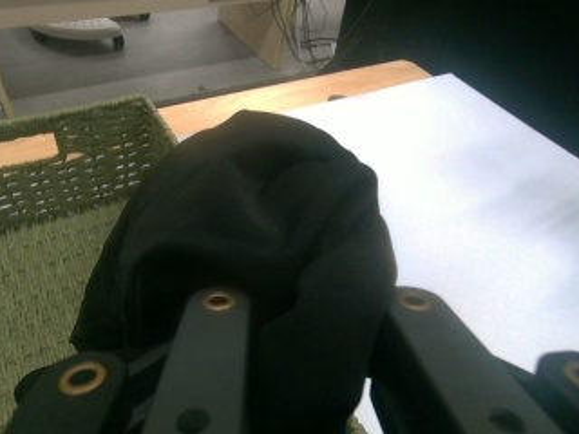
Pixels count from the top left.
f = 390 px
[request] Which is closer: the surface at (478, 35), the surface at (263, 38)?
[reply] surface at (478, 35)
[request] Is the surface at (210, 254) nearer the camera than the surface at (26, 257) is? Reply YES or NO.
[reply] YES
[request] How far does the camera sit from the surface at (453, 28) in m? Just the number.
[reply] 1.40
